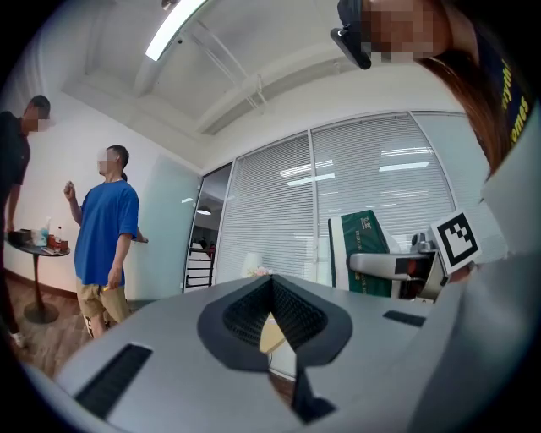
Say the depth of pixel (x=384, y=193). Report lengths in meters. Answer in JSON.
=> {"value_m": 0.73}
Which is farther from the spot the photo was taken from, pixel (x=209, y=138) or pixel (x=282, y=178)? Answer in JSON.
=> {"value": "pixel (x=209, y=138)"}
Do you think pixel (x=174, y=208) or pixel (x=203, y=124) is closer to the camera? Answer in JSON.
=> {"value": "pixel (x=174, y=208)"}
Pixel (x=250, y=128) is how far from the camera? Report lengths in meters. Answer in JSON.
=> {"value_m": 1.79}
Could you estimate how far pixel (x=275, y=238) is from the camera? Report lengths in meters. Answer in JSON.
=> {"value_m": 1.09}
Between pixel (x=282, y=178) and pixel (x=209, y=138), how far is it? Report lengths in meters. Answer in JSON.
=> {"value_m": 2.39}
